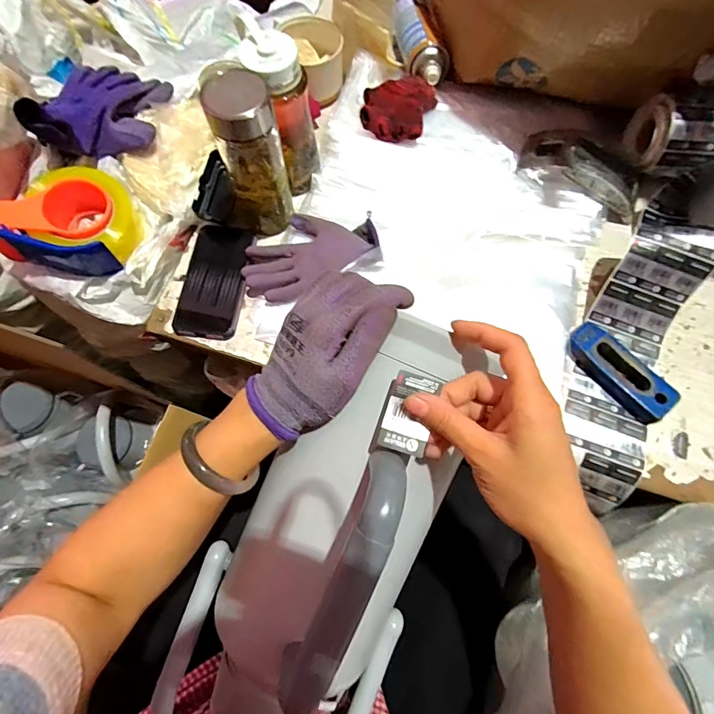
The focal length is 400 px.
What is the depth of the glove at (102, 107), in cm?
54.0
